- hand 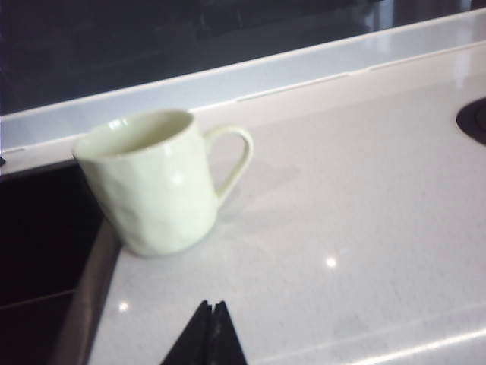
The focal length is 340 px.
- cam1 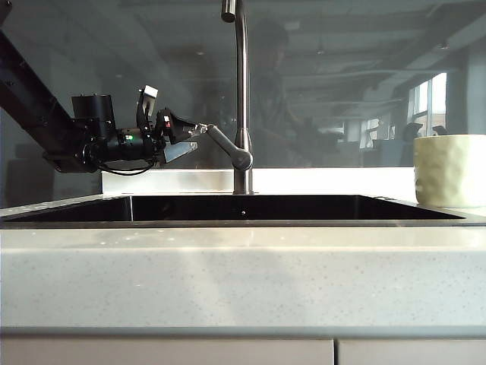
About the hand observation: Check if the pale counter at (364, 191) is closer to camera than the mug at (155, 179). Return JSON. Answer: {"value": false}
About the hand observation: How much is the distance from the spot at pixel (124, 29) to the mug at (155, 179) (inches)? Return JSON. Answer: {"value_in": 15.7}
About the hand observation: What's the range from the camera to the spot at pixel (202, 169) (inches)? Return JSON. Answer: {"value_in": 10.0}
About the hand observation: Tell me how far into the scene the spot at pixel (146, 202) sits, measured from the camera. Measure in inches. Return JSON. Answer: {"value_in": 9.2}
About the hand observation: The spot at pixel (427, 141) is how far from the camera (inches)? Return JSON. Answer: {"value_in": 13.7}
